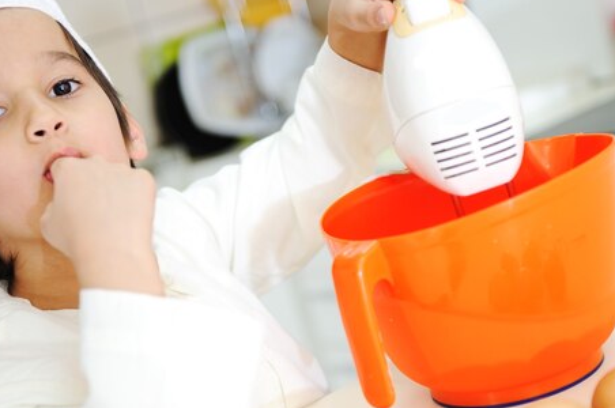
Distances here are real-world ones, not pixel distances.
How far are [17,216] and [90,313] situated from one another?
0.23 m

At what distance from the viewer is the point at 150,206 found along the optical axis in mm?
668

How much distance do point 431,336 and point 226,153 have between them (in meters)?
1.56

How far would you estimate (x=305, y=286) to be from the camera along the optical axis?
194 cm

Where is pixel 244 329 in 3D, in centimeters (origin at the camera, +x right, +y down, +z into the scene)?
(-4, 9, 63)

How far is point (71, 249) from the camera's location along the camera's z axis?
2.11ft

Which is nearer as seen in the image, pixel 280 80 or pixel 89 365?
pixel 89 365

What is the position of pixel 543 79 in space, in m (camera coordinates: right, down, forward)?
(0.52, -0.27, 2.04)

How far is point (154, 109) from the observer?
7.40ft

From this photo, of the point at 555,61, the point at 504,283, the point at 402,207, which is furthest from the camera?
the point at 555,61

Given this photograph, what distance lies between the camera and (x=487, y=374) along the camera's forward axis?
0.62 meters

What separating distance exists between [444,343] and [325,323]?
4.49 ft

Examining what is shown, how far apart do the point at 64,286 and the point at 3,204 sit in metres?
0.11

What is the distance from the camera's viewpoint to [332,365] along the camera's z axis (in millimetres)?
2011

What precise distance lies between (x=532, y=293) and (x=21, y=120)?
17.3 inches

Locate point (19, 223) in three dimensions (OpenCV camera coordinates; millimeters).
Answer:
(-248, 17, 802)

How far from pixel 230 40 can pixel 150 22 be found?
0.71 feet

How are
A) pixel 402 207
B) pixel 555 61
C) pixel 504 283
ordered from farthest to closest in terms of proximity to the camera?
pixel 555 61
pixel 402 207
pixel 504 283

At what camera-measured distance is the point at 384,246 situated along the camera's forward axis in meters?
0.59

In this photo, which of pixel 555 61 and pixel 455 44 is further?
pixel 555 61

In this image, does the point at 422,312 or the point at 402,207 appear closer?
the point at 422,312

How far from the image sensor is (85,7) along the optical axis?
2.22 meters

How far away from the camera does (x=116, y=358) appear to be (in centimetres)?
59
